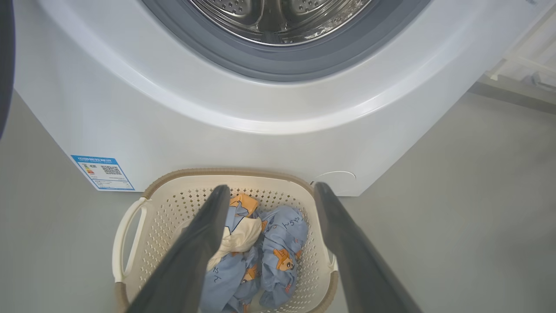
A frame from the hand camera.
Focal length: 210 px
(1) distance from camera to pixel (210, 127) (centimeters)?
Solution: 27.0cm
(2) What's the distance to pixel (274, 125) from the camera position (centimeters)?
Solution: 28.7cm
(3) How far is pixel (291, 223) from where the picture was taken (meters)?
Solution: 0.316m
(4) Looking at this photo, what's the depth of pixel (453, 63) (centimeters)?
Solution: 23.1cm
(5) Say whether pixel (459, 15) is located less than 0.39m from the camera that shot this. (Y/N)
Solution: Y
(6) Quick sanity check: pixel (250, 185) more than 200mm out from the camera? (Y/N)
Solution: Y
